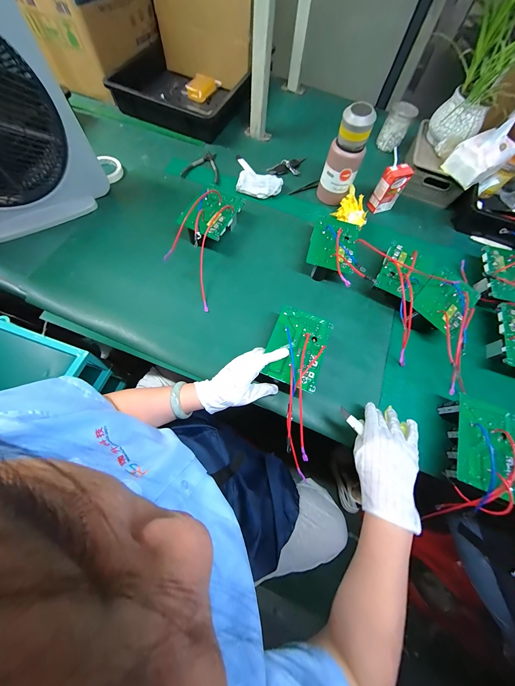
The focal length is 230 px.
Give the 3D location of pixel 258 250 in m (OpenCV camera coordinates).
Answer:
(0.002, -0.241, 0.601)

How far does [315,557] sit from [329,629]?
0.917 ft

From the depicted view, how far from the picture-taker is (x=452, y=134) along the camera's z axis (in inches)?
24.48

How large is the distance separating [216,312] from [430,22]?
219.4 centimetres

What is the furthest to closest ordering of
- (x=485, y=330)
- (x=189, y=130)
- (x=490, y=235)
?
(x=189, y=130) > (x=490, y=235) > (x=485, y=330)

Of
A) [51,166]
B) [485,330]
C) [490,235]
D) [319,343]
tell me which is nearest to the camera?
[319,343]

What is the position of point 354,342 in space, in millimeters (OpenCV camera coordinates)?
(221, -2, 525)

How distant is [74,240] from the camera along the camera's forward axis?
57.2 cm

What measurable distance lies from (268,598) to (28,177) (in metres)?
1.526

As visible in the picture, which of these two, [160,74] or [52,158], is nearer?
[52,158]

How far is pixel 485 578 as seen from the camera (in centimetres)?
56.3

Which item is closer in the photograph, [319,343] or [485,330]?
[319,343]

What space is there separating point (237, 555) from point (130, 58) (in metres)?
1.304

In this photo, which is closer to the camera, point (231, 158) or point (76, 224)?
point (76, 224)

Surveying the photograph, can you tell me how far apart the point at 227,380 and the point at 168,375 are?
0.218 m

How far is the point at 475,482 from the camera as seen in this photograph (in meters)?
0.379

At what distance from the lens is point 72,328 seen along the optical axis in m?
0.497

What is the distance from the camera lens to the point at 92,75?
0.696 metres

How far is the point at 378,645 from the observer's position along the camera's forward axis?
26.2 cm

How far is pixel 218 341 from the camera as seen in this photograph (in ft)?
1.698

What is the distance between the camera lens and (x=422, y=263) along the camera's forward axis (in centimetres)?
54.6

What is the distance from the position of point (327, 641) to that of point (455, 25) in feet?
8.911

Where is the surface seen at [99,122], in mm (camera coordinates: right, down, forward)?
(-484, -675, 706)
